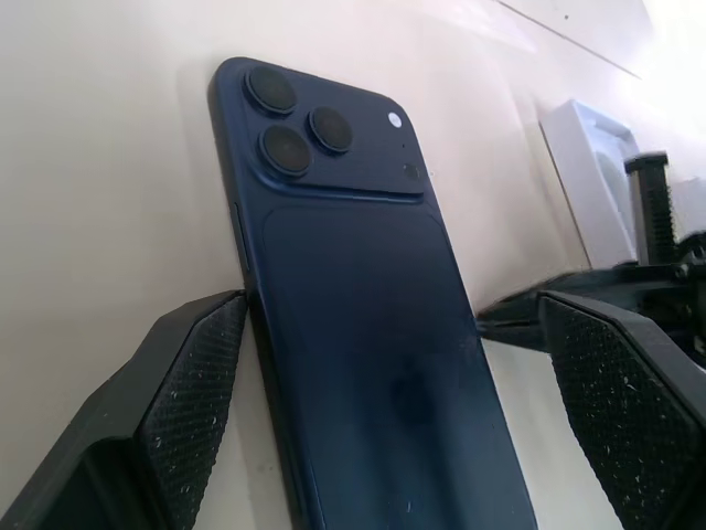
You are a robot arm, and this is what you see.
Query: Is distance camera to the spot at (504, 144) smaller than 14 centimetres? Return a boolean.
Result: False
Query: How far is the spot at (553, 230) from where the picture was taken? Say it as you would aloud.
Result: Twenty-three centimetres
Query: Tell me if the spot at (121, 145) is beyond 6.2 centimetres from the camera. Return a boolean.
Result: True
Query: does the spot at (235, 271) sit further than 20 centimetres away from the lens
Return a boolean.
Result: False
Query: Estimate the distance between the camera and the spot at (505, 472). Say it as you would aloud.
Result: Thirteen centimetres
Query: Measure how far the spot at (121, 145) and the spot at (643, 286) are from each other. Say it as you would aloud.
Result: Seventeen centimetres
